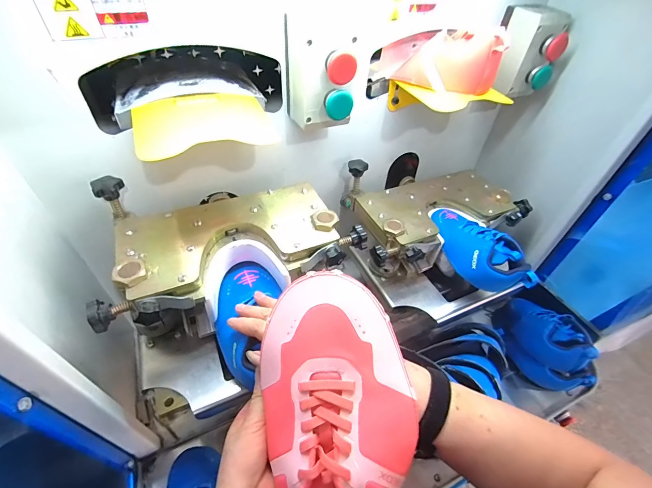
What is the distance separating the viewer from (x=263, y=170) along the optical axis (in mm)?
527

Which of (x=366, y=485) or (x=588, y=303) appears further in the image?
(x=588, y=303)

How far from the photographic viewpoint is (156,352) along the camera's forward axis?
0.435m

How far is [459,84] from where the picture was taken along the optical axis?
0.474m

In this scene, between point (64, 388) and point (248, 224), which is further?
point (248, 224)

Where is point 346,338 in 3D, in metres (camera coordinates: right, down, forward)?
(0.020, 0.090, 0.306)

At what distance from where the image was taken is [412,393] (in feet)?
0.996

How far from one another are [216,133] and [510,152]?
62.5cm

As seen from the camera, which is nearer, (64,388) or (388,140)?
(64,388)

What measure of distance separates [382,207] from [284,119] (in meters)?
0.228

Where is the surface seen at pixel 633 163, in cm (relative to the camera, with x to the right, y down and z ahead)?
(50.3, -13.2, 52.6)

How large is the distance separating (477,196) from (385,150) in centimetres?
20.3

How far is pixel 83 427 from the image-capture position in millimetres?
365

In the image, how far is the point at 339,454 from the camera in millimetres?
277

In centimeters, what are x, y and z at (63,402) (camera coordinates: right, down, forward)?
(-26.6, 16.0, 32.5)

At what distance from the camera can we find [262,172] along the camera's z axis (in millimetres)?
528

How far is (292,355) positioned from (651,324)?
2.054 ft

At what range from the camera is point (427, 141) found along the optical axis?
65.1cm

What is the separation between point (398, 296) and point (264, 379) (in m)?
0.309

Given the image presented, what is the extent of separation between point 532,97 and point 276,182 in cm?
50.5

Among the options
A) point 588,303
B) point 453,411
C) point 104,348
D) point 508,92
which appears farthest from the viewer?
point 588,303

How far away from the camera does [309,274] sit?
323 millimetres

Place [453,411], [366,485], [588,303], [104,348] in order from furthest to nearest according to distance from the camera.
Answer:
[588,303] → [104,348] → [453,411] → [366,485]
